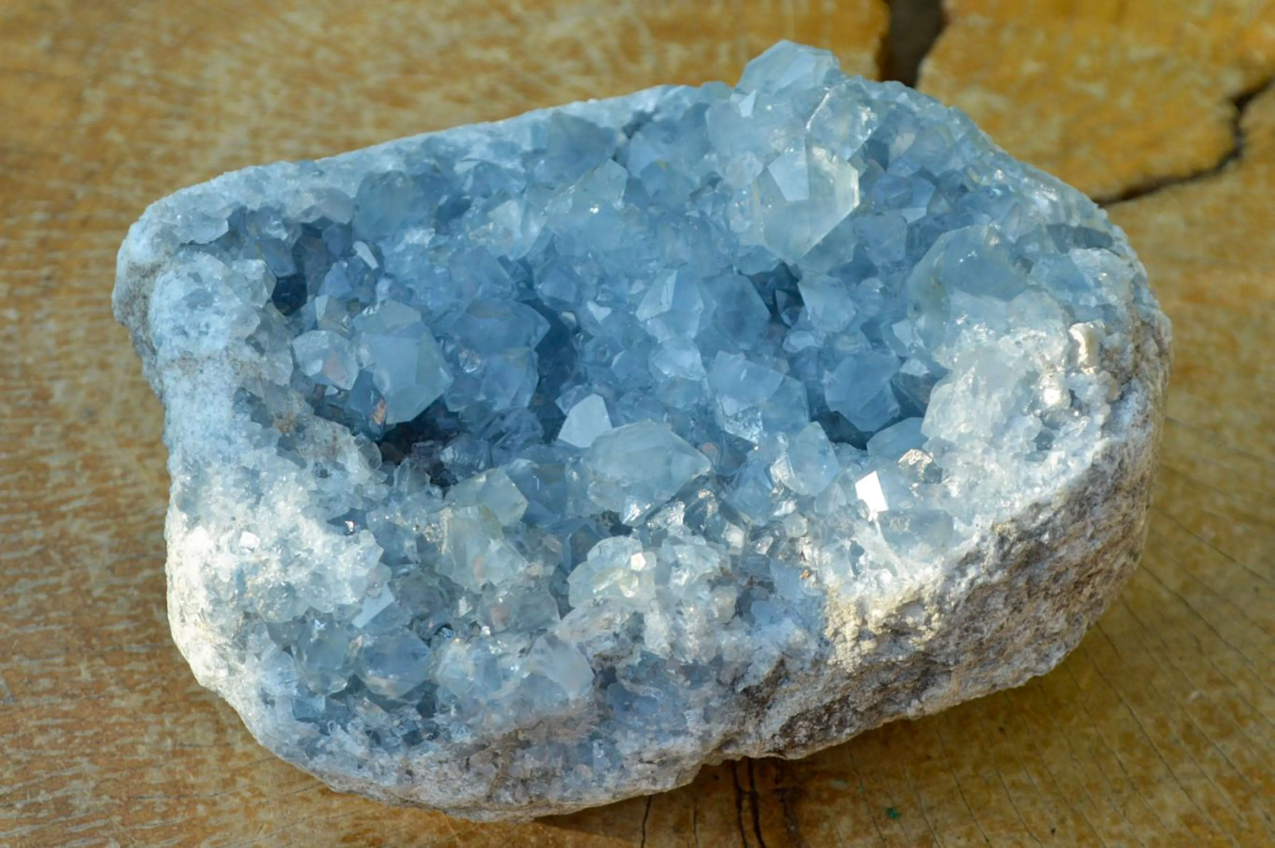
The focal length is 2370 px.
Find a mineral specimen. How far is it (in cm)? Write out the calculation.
Position in the image: (643, 434)
Edges: (176, 487), (1163, 372)
Size in the image = sqrt((1163 - 176)^2 + (487 - 372)^2) = 994 px
Real size: about 13.5 cm
Distance = focal length * real size / size in the image = 2370 * 13.5 / 994 = 32.2 cm
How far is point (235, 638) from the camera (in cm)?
31.2
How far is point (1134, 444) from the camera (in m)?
0.31
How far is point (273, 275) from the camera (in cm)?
33.5
